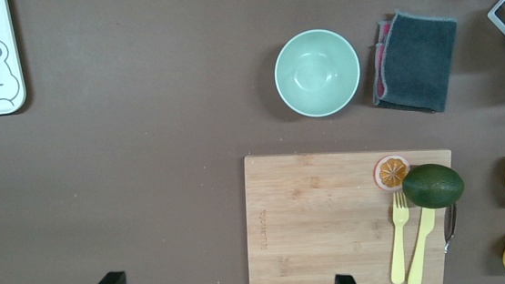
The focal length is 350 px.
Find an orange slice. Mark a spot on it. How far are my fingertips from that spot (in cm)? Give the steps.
Where the fingertips would meet: pixel (233, 282), depth ≈ 16.4 cm
Orange slice: pixel (391, 170), depth ≈ 55.4 cm
Forward = object depth − fingertip depth = 55.4 − 16.4 = 39.0 cm
Right of the fingertips ≈ 22.3 cm
Down from the fingertips ≈ -3.4 cm
Straight-line distance = √(forward² + right² + down²) = √(39.0² + 22.3² + (-3.4)²) = 45.1 cm
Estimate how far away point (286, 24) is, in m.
0.532
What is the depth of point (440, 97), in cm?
53.3
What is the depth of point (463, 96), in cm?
55.2
